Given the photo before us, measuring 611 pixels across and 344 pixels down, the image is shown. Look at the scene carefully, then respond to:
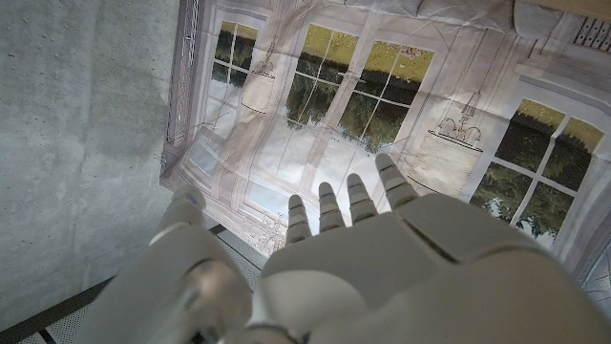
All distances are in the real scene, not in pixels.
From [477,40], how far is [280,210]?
62.4cm

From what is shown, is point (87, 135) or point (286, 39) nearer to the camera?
point (286, 39)

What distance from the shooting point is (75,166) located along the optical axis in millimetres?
818

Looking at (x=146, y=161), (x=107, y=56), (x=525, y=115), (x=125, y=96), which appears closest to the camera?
(x=525, y=115)

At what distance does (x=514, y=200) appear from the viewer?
17.43 inches

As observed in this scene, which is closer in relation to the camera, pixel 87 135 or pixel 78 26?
pixel 78 26

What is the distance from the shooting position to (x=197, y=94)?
852mm

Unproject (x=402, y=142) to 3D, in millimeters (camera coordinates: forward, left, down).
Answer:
(506, -241, -76)

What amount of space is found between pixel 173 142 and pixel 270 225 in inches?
23.54

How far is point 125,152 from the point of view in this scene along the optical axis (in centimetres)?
95.4

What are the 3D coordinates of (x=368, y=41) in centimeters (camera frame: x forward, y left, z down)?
(55.7, -17.8, -32.8)

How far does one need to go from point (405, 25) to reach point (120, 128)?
1.095m

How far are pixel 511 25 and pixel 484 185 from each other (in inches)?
12.46

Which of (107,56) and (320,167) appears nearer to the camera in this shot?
(320,167)

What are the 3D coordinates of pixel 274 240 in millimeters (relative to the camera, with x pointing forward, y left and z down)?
(720, 91, 195)

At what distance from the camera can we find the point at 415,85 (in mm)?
505

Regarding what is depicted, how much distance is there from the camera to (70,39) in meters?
0.666

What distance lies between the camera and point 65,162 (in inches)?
31.03

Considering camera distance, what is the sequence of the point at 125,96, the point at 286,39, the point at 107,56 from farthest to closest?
the point at 125,96, the point at 107,56, the point at 286,39

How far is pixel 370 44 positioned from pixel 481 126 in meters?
0.316

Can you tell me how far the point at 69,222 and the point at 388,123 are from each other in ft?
4.150

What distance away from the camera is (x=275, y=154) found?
645 millimetres

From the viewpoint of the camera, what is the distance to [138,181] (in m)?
1.070
